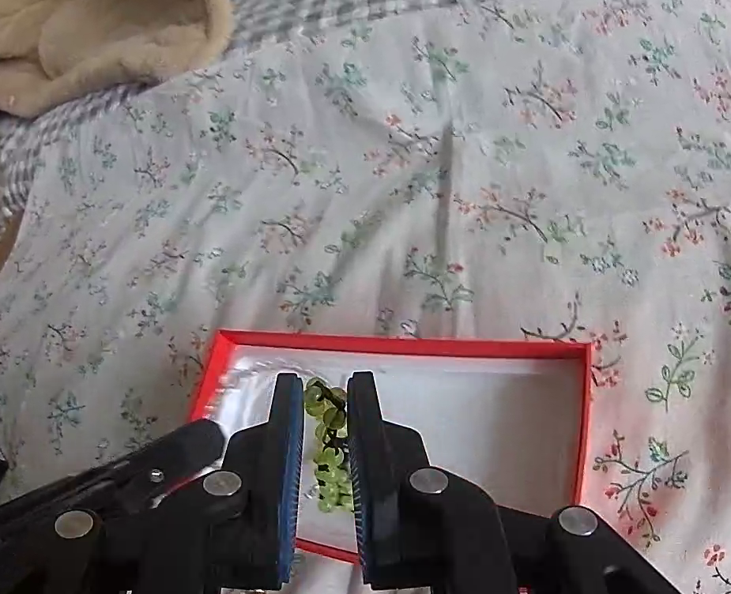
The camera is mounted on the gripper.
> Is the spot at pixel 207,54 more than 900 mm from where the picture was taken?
No
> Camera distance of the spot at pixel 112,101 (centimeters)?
49.6 cm
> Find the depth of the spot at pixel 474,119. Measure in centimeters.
34.3 cm
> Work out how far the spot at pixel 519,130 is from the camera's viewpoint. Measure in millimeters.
325 mm
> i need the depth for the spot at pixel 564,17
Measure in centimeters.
30.9 cm
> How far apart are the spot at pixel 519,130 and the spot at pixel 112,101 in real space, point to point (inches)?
18.4 in
